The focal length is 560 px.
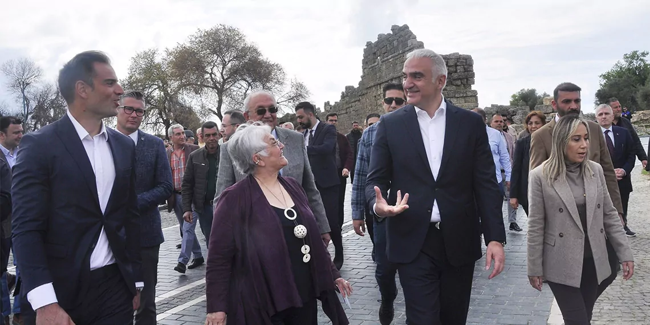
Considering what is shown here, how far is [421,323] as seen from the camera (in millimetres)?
3457

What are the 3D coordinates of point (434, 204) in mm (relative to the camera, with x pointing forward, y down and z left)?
(3500, 268, -691)

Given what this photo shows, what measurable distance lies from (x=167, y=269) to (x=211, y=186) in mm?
1414

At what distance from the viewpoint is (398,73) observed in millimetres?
19672

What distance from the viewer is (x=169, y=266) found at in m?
8.02

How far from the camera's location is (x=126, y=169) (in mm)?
3107

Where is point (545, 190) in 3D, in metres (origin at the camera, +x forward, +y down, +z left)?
(3.86, 0.19, -1.53)

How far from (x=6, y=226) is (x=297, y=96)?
139 ft

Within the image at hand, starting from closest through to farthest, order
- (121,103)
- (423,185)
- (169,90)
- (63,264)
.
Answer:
(63,264) → (423,185) → (121,103) → (169,90)

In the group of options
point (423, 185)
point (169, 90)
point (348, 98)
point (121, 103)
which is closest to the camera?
point (423, 185)

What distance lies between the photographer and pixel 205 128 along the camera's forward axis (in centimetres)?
762

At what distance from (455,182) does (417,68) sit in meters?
0.81

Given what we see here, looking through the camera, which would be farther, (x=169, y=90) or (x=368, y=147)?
(x=169, y=90)

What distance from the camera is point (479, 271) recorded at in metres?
6.89

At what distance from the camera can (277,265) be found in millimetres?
3086

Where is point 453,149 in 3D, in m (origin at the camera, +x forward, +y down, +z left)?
(3.55, -0.08, -0.82)

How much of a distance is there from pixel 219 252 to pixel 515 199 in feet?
16.6

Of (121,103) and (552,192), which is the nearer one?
(552,192)

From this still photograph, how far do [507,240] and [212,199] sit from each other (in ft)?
15.3

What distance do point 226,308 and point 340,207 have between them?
5.43 metres

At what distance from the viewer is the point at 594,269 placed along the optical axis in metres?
3.79

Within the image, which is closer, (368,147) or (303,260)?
(303,260)

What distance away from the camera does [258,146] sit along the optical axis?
3.36 m
